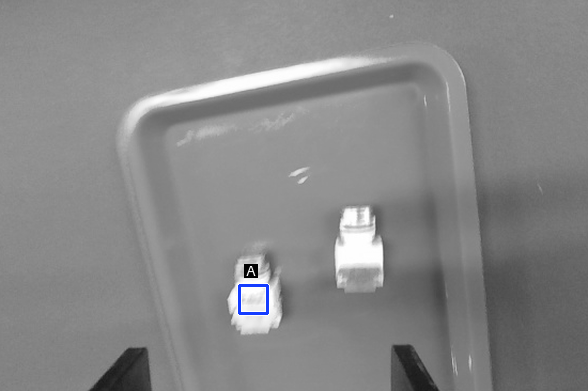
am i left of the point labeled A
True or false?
False.
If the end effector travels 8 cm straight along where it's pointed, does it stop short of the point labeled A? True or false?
True.
